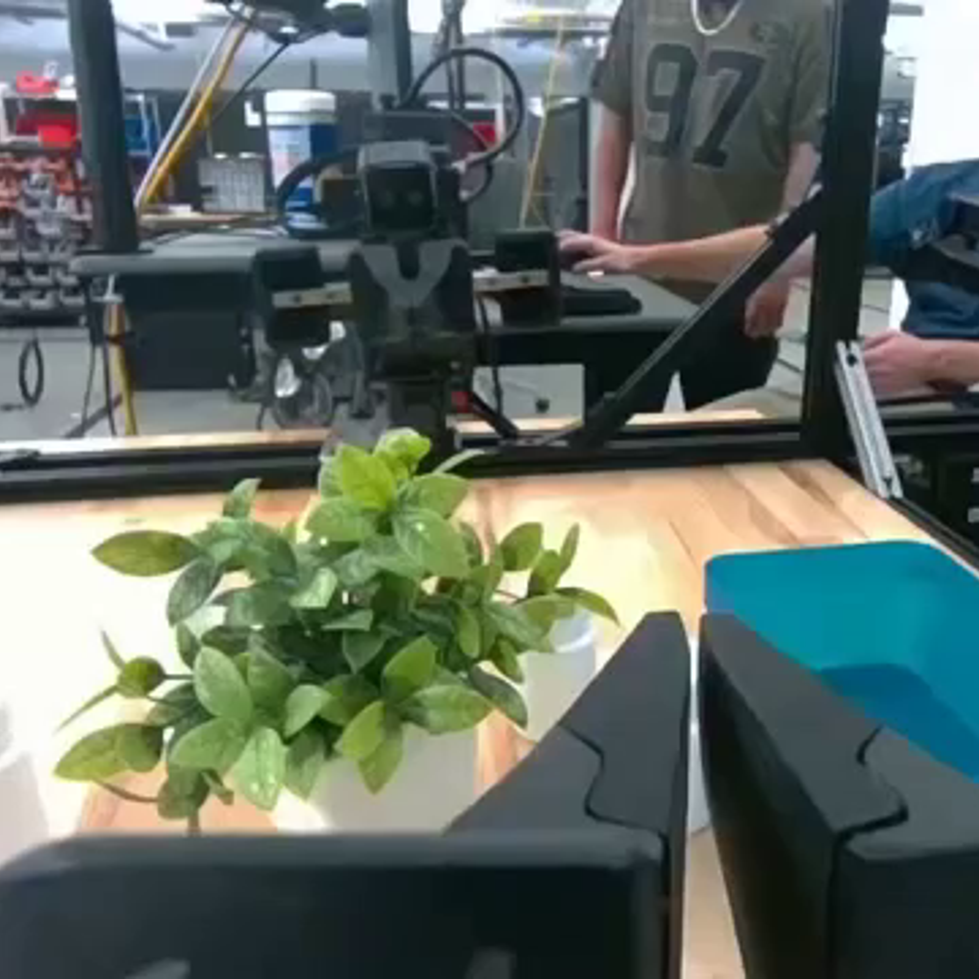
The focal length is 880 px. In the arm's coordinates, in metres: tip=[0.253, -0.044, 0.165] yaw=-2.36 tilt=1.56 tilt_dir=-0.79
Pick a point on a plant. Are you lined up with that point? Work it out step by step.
Plant: pixel (335, 640)
Going straight down, the gripper lands: below the image
Gap right in the image ≈ -0.092 m
Gap up in the image ≈ 0.141 m
Image right, in the arm's axes = (cos(yaw), sin(yaw)) = (cos(-2.36), sin(-2.36)) = (-0.710, -0.704)
Image up, in the arm's axes = (-sin(yaw), cos(yaw)) = (0.704, -0.710)
Move = gap right × image right + gap up × image up = -0.092 × (-0.710, -0.704) + 0.141 × (0.704, -0.710) = (0.165, -0.035) m
New position = tip + move = (0.253, -0.044) + (0.165, -0.035) = (0.418, -0.079) m
Length of the move = √(0.165² + (-0.035)²) = 0.169 m
Lined up (within 0.02 m)? 0.169 ≥ 0.02, so no
